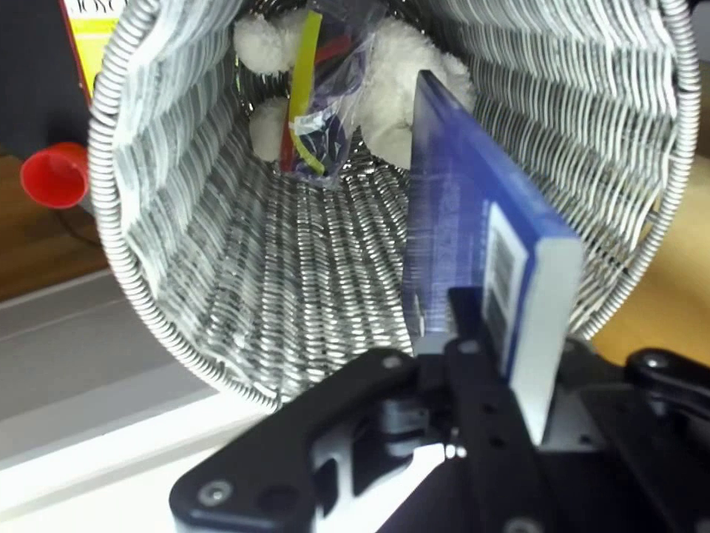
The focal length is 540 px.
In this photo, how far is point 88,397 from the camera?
31.79 inches

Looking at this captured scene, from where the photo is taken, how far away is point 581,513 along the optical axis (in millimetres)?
80

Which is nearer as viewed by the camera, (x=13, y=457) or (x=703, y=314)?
(x=703, y=314)

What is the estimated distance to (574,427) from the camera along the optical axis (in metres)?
0.101

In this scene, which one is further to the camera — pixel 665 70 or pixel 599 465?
pixel 665 70

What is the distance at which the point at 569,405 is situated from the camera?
10.3 centimetres

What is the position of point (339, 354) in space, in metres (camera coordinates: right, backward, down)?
(-0.010, -0.349, 0.057)

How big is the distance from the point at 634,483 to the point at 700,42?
0.971 m

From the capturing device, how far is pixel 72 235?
133.5cm

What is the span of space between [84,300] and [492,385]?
135.3 centimetres

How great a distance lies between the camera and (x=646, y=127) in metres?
0.269

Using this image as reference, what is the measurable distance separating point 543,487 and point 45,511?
0.780 metres

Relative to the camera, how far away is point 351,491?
0.108 m

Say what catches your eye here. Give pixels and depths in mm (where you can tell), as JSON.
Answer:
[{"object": "basket", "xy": [105, 147], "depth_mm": 207}, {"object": "book", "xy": [449, 215]}, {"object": "plastic bag", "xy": [324, 125], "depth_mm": 423}]

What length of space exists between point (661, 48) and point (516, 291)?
194mm

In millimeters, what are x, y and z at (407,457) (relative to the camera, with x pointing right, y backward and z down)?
(12, -123, 43)

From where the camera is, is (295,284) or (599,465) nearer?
(599,465)

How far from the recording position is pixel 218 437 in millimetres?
710
